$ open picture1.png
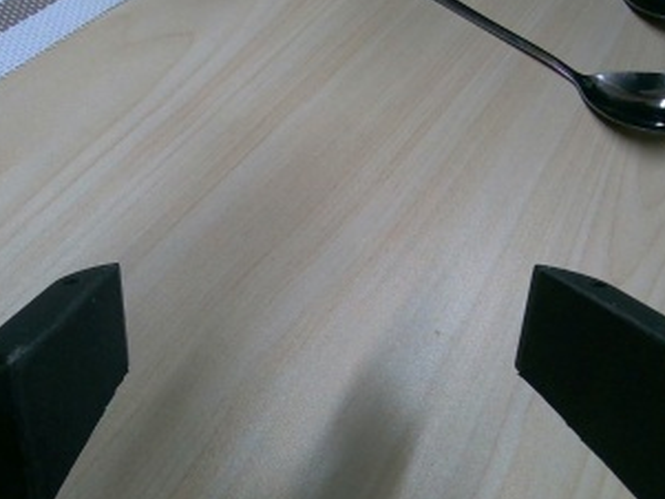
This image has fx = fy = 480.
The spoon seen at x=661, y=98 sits 8 inches from the camera.
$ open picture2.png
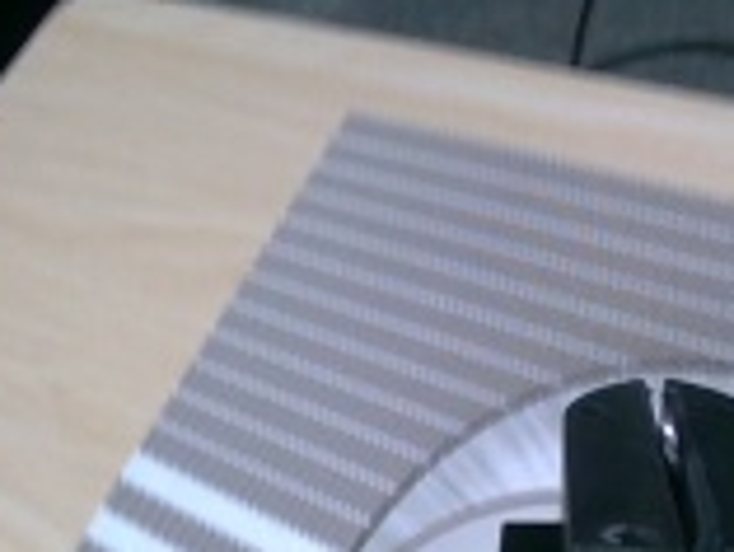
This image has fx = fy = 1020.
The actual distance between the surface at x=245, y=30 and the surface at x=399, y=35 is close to 43 inches.
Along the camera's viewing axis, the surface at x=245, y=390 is 14 inches out.
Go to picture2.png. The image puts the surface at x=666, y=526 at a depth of 3 inches.
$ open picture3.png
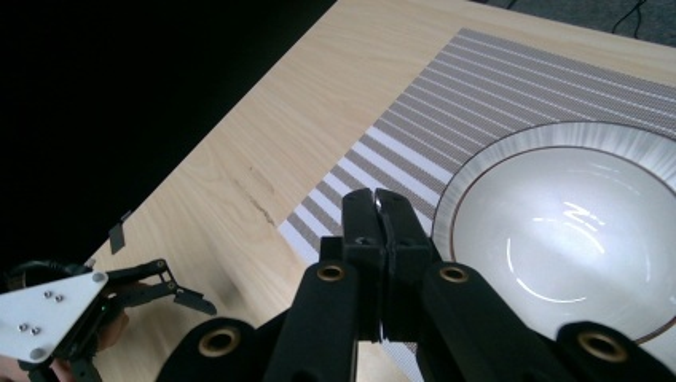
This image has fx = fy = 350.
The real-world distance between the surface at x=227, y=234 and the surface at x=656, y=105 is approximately 16 inches.
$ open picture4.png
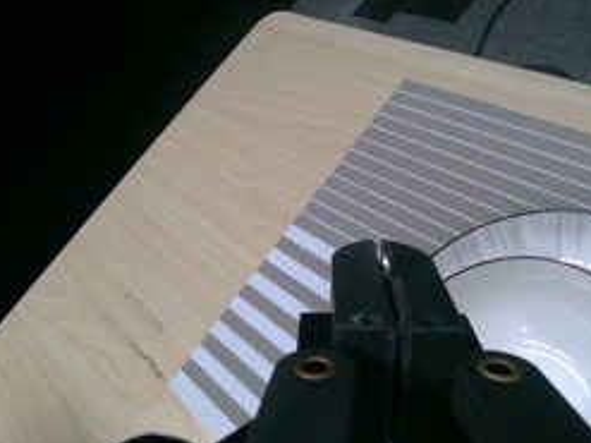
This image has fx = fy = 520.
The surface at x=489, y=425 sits 2 inches from the camera.
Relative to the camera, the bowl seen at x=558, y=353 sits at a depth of 10 inches.
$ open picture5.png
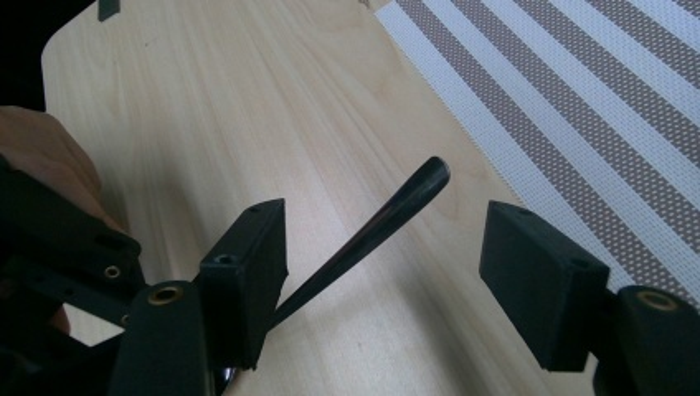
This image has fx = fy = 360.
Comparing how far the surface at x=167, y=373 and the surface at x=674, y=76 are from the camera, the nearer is the surface at x=167, y=373.
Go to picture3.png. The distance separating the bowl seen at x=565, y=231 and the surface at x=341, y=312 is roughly 9 inches.
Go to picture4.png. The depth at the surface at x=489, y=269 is 9 inches.
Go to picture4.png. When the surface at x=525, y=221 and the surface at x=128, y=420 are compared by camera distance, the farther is the surface at x=128, y=420.
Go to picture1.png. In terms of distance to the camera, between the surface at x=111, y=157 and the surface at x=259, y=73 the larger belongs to the surface at x=259, y=73.
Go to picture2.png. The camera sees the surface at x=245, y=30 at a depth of 19 inches.
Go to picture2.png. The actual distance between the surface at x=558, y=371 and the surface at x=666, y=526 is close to 9 inches.
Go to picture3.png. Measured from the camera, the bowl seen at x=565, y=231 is 9 inches away.
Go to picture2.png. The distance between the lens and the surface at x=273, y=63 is 18 inches.
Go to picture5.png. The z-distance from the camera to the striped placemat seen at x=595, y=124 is 6 inches.
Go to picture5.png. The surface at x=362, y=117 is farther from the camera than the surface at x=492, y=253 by 4 inches.
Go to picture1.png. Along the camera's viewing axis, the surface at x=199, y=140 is 6 inches out.
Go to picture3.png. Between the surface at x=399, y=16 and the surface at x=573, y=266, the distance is 14 inches.
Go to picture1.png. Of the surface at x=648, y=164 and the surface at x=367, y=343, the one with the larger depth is the surface at x=648, y=164.
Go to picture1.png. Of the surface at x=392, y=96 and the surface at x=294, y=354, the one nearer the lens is the surface at x=294, y=354.
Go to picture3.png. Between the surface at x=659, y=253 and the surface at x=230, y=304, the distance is 13 inches.
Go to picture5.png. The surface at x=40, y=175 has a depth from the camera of 6 inches.
